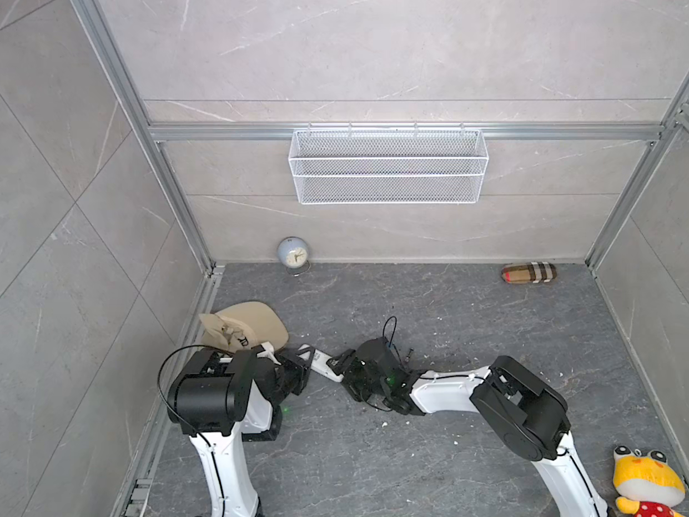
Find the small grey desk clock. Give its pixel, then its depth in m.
(292, 252), 1.159 m
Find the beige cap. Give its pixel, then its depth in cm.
(231, 327), 104.3 cm
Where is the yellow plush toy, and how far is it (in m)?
(649, 488), 0.764 m
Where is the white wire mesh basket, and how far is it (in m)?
(321, 174), 0.953 m
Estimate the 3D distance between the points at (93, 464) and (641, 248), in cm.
135.2
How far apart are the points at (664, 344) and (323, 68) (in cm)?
101.0
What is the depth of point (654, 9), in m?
0.772
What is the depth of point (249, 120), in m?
0.922
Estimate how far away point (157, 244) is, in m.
1.024
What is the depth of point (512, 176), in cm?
104.3
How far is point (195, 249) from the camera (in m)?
1.194
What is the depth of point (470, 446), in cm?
88.0
